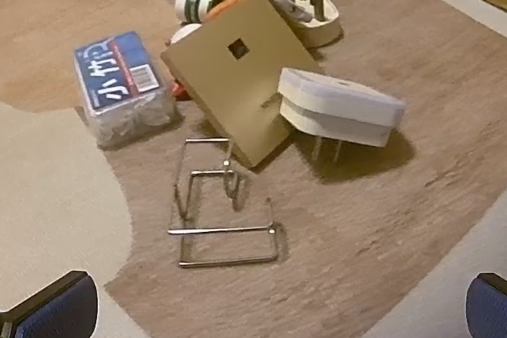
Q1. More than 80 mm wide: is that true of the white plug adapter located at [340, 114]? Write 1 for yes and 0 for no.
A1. 0

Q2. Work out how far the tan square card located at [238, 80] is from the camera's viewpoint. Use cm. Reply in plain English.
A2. Looking through the camera, the tan square card located at [238, 80] is about 34.8 cm away.

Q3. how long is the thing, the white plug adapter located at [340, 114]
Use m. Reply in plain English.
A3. The object referred to as the white plug adapter located at [340, 114] is roughly 0.068 m long.

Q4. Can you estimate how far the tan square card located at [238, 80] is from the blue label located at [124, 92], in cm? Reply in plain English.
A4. From the blue label located at [124, 92] to the tan square card located at [238, 80] it is 7.5 cm.

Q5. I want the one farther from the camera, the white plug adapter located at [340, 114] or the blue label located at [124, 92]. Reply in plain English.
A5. Comparing how far the white plug adapter located at [340, 114] and the blue label located at [124, 92] are from the camera, the farther is the blue label.

